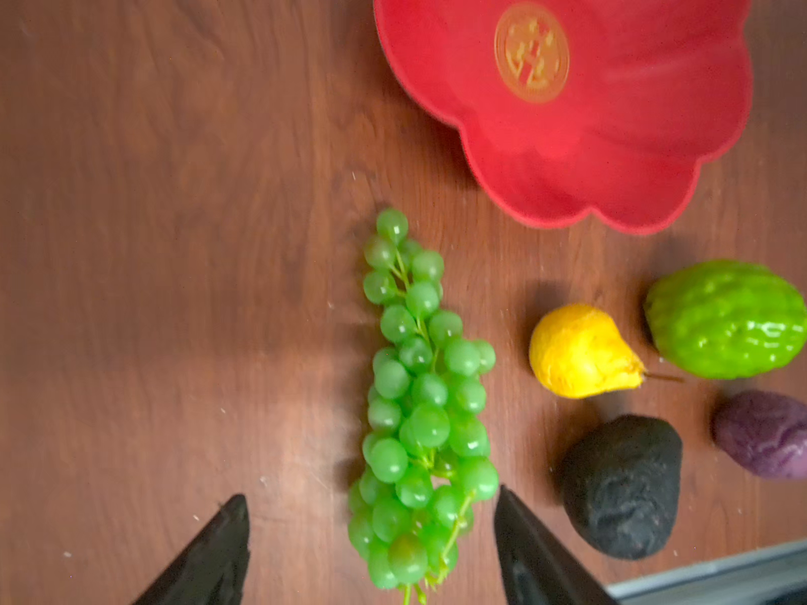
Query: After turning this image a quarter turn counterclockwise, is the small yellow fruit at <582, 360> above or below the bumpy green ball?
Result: below
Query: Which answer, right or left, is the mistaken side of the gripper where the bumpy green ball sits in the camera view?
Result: left
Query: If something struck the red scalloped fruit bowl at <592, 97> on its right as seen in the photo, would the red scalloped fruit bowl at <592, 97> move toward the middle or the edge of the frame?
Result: the middle
